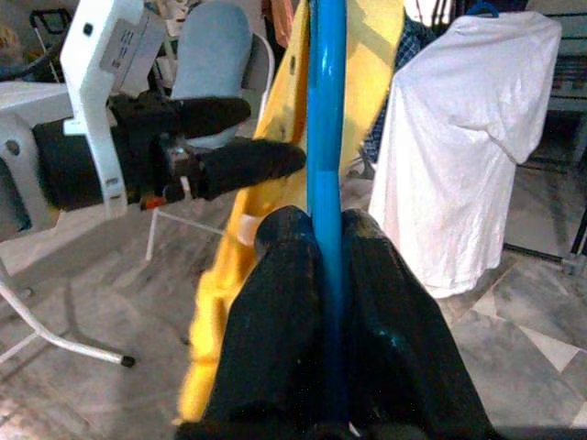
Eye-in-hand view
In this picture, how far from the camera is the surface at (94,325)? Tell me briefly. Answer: The surface at (94,325) has a depth from the camera of 1082mm.
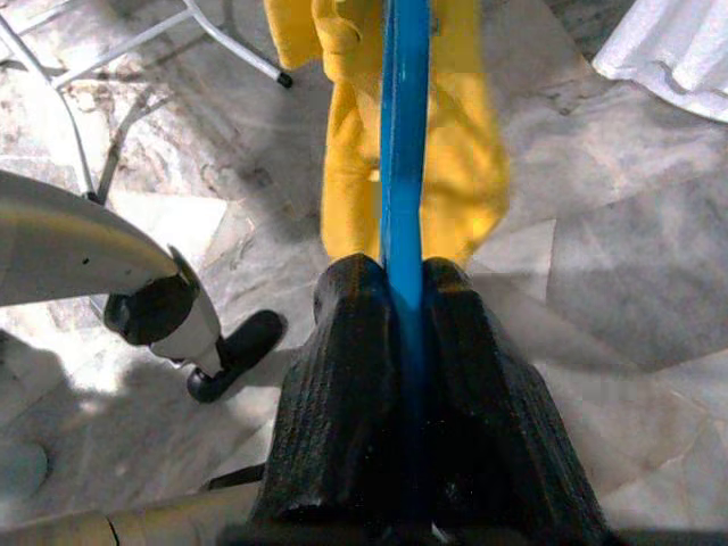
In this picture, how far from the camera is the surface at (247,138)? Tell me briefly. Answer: The surface at (247,138) has a depth from the camera of 941mm.
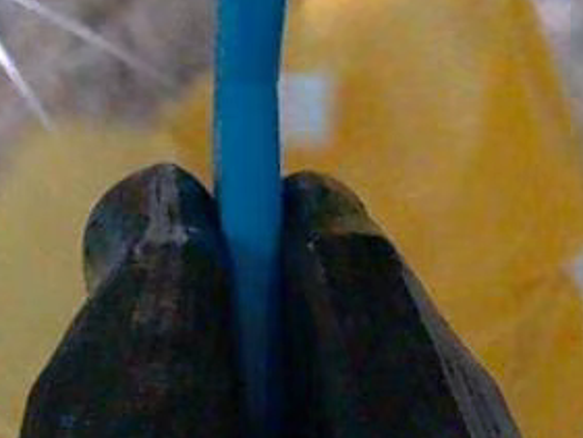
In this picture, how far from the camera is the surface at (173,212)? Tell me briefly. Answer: The surface at (173,212) has a depth from the camera of 81mm.
